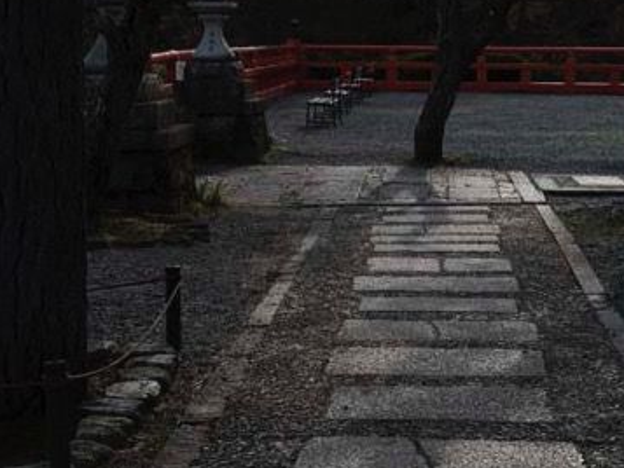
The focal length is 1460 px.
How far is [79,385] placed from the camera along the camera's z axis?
252 inches

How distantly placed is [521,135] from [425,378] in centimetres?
1495

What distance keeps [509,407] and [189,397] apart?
1459mm

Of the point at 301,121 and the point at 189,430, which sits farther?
the point at 301,121

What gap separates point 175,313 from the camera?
743 centimetres

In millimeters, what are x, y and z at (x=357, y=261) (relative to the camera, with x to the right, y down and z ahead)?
(323, 192, 10363)

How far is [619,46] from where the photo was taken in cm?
3407

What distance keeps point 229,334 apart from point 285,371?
988 mm

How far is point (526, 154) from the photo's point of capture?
1860 centimetres

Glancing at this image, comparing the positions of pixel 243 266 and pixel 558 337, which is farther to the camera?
pixel 243 266

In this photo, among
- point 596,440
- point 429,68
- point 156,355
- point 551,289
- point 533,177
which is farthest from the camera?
point 429,68

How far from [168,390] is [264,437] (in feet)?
3.03

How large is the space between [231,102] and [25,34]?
37.5 ft

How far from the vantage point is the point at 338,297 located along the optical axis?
895 centimetres

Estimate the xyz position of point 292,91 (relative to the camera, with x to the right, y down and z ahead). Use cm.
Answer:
(-39, -293, 3033)

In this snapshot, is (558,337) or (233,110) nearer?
(558,337)

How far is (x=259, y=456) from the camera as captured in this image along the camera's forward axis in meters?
5.73

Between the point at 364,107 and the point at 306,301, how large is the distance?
18.6 metres

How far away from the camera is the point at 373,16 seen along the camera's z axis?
32.7 metres

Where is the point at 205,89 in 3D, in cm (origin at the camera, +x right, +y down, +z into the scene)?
(-125, -169, 1736)

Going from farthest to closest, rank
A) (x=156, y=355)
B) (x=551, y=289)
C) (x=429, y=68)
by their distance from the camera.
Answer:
(x=429, y=68) → (x=551, y=289) → (x=156, y=355)

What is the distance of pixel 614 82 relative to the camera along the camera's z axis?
31.2 m

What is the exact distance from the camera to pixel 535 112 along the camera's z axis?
26114mm
